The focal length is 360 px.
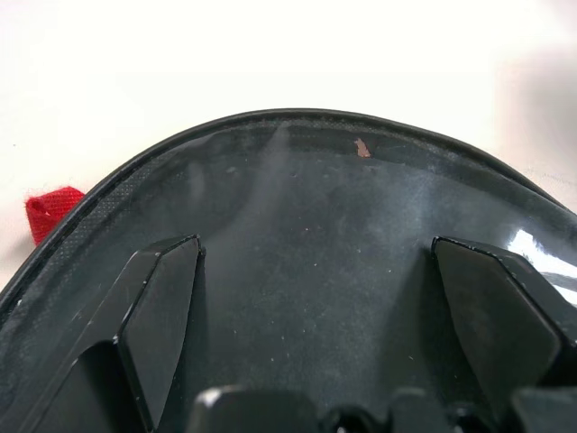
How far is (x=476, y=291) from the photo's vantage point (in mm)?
81

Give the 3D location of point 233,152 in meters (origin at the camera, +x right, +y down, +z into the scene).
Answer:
(-0.019, -0.022, 0.120)

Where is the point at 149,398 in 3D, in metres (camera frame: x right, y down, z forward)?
(-0.026, 0.034, 0.066)

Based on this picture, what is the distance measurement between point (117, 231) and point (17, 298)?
0.03 metres

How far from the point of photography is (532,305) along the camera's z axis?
0.209 ft

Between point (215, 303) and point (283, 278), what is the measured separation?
20 millimetres

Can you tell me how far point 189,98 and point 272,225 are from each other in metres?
0.08

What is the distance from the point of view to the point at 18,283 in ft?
0.28

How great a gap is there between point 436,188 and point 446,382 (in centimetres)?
6.0

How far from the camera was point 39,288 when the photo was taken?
8.9 cm

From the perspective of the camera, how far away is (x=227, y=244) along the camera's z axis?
106 mm

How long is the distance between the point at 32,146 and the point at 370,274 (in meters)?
0.13

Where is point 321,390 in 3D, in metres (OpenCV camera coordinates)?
(0.008, 0.042, 0.087)

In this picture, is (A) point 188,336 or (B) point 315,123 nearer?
(A) point 188,336

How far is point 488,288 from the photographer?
76 millimetres

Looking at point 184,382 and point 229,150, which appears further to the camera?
point 229,150

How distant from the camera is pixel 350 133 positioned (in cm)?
12.5

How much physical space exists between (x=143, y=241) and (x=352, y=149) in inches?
2.92

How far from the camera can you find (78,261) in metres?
0.10

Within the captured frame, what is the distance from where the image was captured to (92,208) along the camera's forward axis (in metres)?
0.10
